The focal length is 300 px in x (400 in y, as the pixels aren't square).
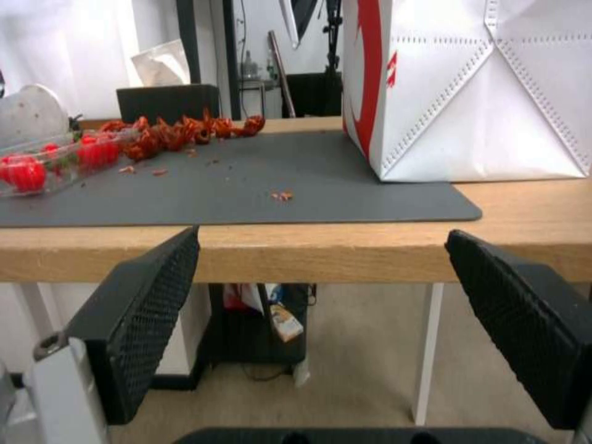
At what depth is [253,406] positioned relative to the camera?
3.512 ft

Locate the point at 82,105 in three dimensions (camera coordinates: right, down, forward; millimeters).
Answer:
(-593, -242, 826)

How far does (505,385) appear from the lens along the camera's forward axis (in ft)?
3.510

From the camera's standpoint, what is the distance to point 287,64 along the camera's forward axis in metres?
2.698

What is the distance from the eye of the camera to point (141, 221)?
240mm

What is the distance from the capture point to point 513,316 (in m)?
0.082

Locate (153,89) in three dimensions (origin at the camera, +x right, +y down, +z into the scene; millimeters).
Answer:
(-350, -245, 733)

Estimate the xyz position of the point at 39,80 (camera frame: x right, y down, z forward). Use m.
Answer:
(-0.747, -0.309, 0.866)

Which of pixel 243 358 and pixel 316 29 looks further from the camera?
pixel 316 29

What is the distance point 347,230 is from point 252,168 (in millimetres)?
190

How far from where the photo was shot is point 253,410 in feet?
3.483

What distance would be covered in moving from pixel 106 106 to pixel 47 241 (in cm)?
73.7

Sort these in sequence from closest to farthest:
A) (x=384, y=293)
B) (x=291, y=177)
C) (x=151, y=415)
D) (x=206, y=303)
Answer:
(x=291, y=177) → (x=151, y=415) → (x=206, y=303) → (x=384, y=293)

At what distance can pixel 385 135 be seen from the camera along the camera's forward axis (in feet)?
0.893

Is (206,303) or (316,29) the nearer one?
(206,303)

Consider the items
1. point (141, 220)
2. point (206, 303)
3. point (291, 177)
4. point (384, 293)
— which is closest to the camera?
point (141, 220)

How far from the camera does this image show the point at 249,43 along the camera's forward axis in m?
2.661

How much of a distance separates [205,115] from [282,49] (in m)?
2.346

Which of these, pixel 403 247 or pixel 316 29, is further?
pixel 316 29

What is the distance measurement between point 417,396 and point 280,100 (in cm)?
218.8

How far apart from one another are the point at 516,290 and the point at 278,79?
2.688 meters

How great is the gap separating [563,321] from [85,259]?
253 millimetres

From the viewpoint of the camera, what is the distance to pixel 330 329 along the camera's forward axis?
1.376 meters
